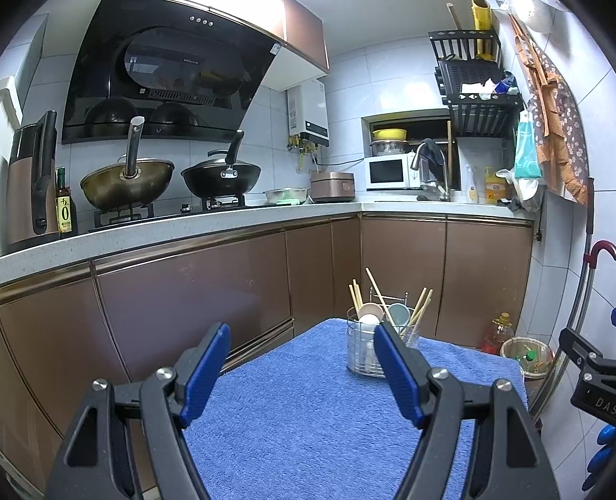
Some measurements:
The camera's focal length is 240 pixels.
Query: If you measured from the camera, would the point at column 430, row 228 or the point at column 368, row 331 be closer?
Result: point at column 368, row 331
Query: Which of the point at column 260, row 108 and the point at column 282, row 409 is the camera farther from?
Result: point at column 260, row 108
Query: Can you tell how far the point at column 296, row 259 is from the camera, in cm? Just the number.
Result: 82.5
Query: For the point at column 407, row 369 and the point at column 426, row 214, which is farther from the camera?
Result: point at column 426, row 214
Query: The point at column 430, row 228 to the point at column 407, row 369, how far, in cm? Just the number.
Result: 110.6
